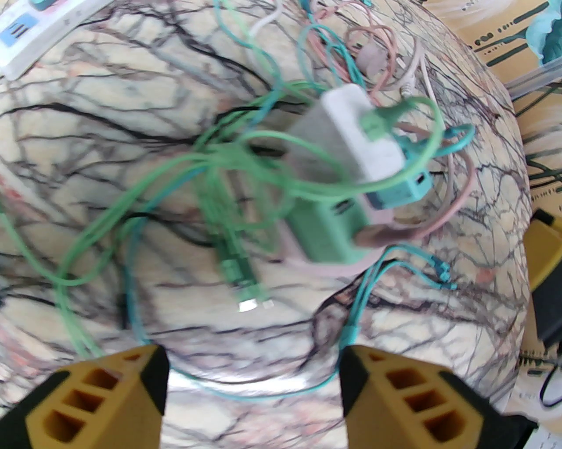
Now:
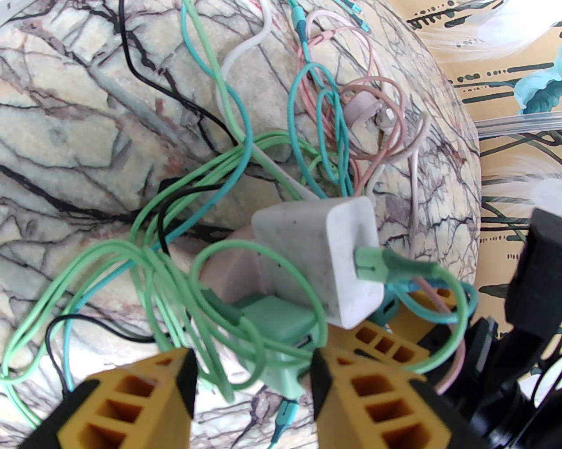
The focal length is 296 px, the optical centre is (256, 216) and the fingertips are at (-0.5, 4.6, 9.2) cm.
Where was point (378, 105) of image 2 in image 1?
[383, 52]
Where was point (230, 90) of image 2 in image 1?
[259, 52]
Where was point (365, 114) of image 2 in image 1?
[373, 60]
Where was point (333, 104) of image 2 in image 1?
[343, 55]
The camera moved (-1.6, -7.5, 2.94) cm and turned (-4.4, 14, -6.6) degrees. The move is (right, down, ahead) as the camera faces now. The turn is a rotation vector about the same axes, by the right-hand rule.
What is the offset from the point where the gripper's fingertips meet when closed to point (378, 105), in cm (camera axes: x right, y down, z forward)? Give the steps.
In image 1: (383, 52)
Lens distortion: too large to triangulate
Depth by eye: about 21.7 cm
Right of the camera: about 10.2 cm
Down from the camera: about -9.3 cm
From the fingertips = (right, down, depth) - fingertips = (10.2, -9.3, 21.7) - (-0.5, 4.6, 9.2) = (10.7, -13.9, 12.5) cm
Would the fingertips close on that exact spot? no
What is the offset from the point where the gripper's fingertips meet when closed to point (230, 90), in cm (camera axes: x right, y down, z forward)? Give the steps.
In image 1: (259, 52)
Lens distortion: too large to triangulate
Depth by eye: about 17.2 cm
Right of the camera: about -1.6 cm
Down from the camera: about -7.9 cm
From the fingertips = (right, down, depth) - fingertips = (-1.6, -7.9, 17.2) - (-0.5, 4.6, 9.2) = (-1.1, -12.5, 8.0) cm
Would the fingertips close on that exact spot? no
